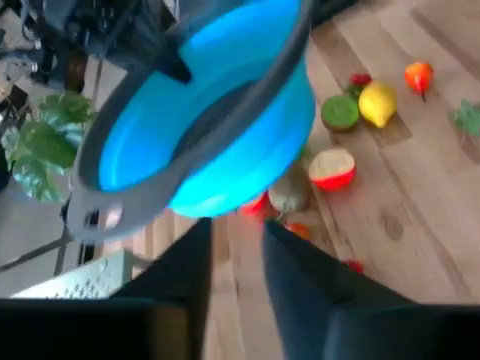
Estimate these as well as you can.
Tell me if the fruit seen at <377, 100> is wider than 1 inch.
Yes.
Report the depth value at the potted plant seen at <41, 145>. In inches, please.
18.7
Measure the potted plant seen at <41, 145> to the fruit seen at <377, 100>, straight line. In inches, please.
18.3
